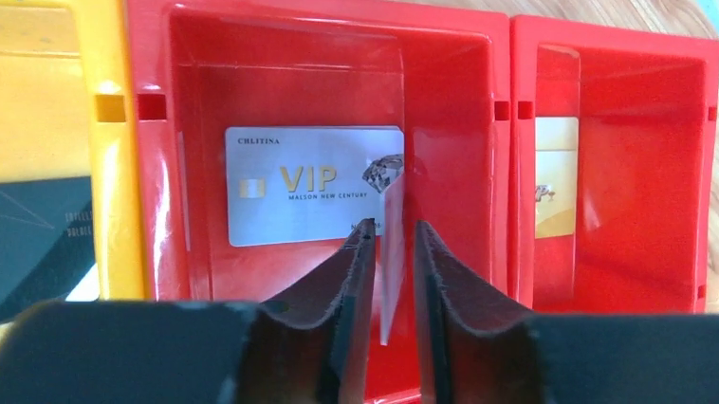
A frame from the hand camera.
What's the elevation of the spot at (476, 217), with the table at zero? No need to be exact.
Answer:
66 mm
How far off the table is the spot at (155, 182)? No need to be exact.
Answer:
75 mm
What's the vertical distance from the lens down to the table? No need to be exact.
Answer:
202 mm
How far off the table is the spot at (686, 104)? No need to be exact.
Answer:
70 mm
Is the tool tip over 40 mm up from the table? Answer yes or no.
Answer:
yes
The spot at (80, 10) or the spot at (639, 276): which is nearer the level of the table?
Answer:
the spot at (639, 276)
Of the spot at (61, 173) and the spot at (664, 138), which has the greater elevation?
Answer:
the spot at (664, 138)
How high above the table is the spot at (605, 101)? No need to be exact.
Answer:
24 mm
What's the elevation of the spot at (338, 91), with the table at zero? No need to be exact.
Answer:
0 mm
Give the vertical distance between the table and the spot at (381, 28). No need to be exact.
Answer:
75 mm
